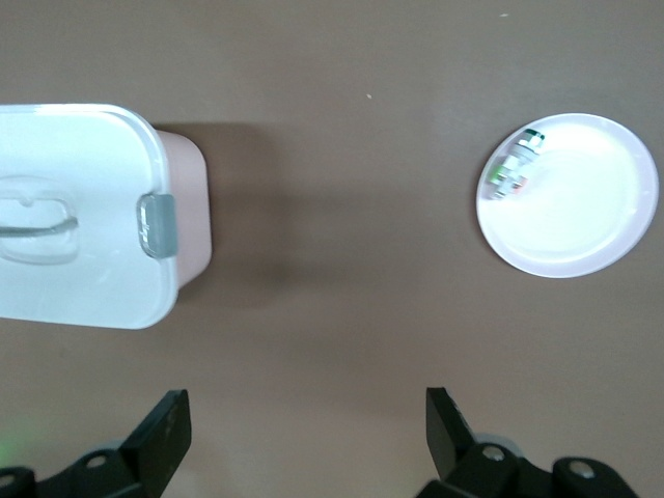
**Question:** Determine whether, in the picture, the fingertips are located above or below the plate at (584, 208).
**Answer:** below

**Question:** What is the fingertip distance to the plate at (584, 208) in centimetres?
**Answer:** 43.3

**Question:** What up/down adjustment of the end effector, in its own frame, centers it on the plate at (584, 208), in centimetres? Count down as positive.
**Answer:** -7.4

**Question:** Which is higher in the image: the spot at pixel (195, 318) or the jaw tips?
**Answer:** the spot at pixel (195, 318)

